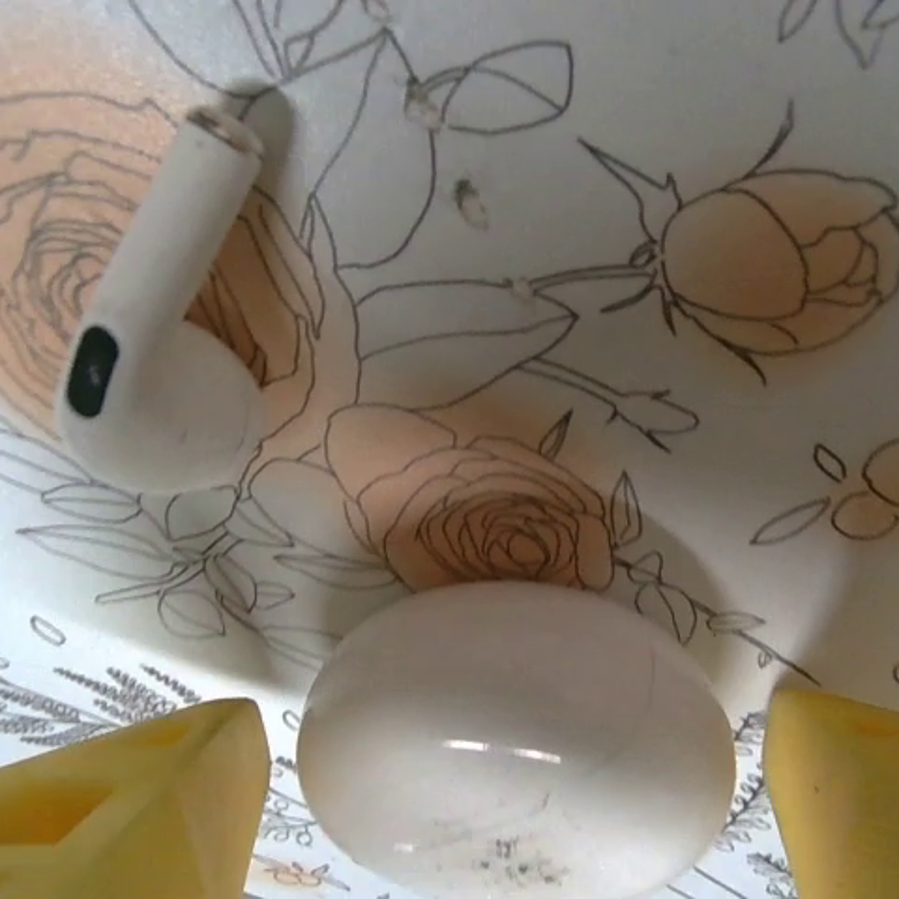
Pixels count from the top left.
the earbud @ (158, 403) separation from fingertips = 0.060m
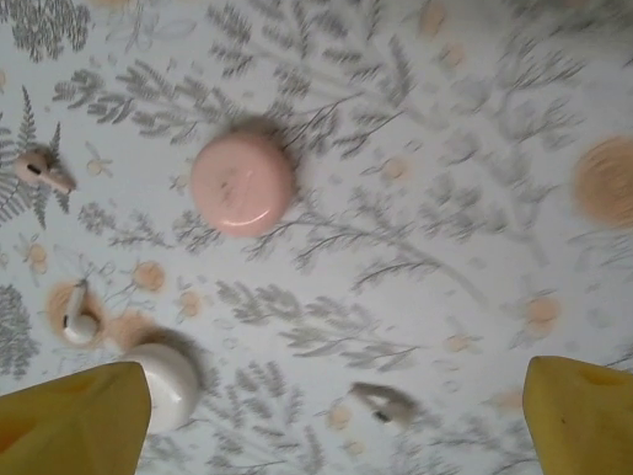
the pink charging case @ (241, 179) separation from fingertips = 0.139m
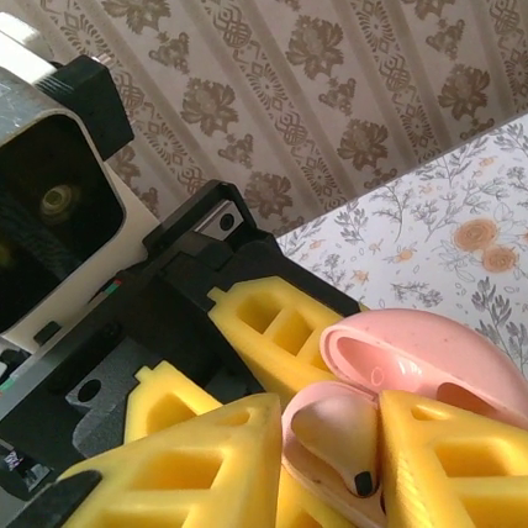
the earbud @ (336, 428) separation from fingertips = 0.004m
